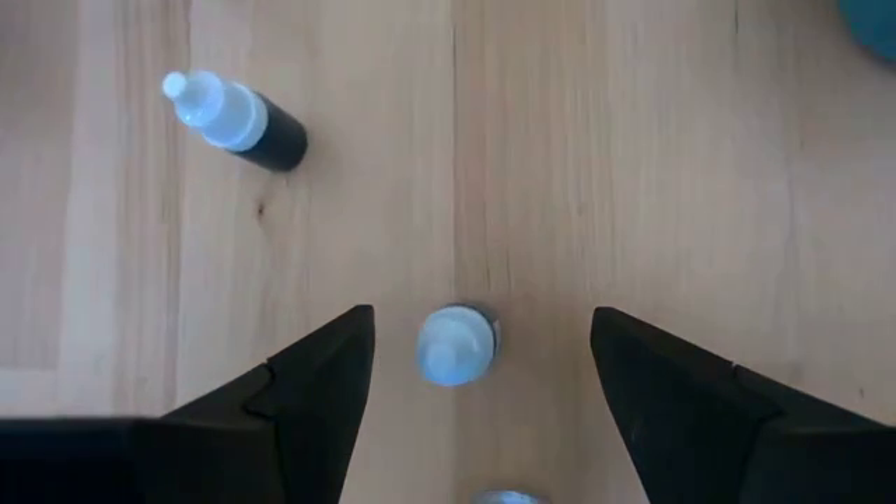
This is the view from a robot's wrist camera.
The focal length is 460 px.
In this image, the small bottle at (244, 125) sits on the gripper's left.
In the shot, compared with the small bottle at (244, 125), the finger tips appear lower.
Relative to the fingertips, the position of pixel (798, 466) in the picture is lower.
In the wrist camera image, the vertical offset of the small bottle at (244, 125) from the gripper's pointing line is 4 centimeters up.
